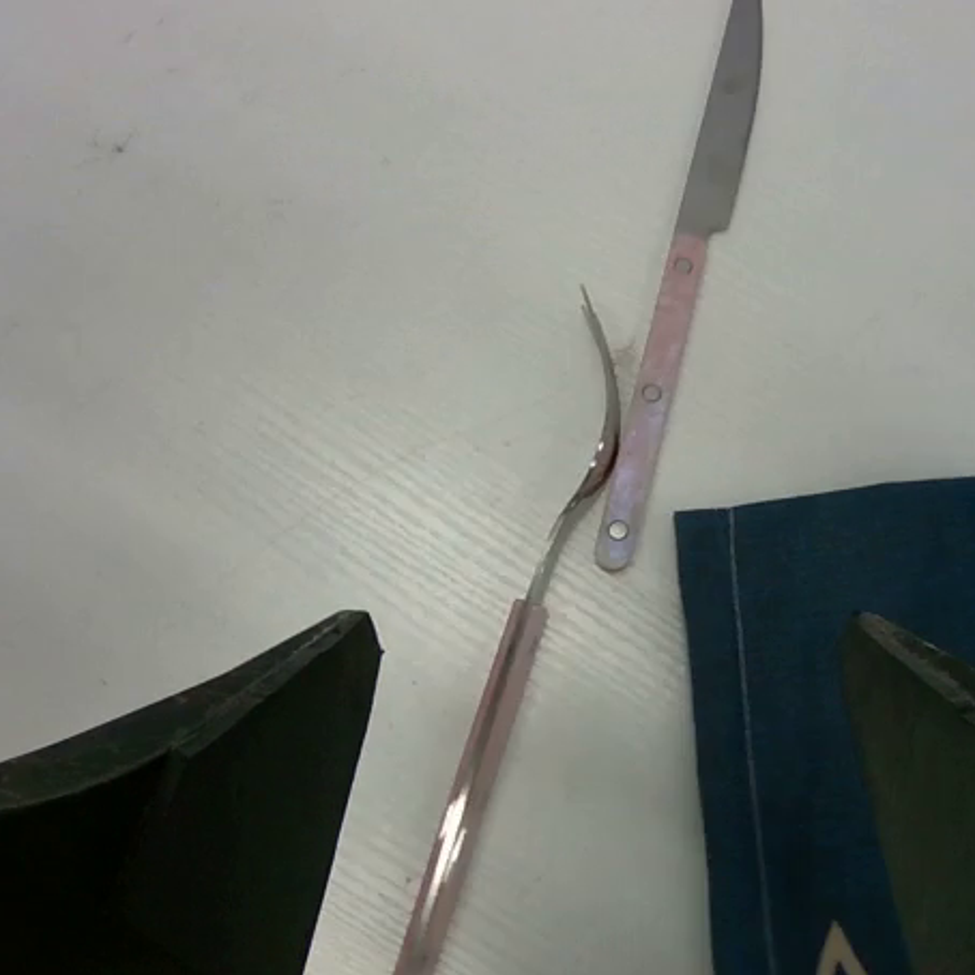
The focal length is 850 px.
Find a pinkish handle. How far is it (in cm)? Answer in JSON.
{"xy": [621, 527], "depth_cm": 26.1}
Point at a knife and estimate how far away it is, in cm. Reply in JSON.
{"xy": [726, 127], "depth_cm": 29.6}
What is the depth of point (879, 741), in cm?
12.8
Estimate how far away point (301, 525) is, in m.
0.263
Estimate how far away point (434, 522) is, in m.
0.264
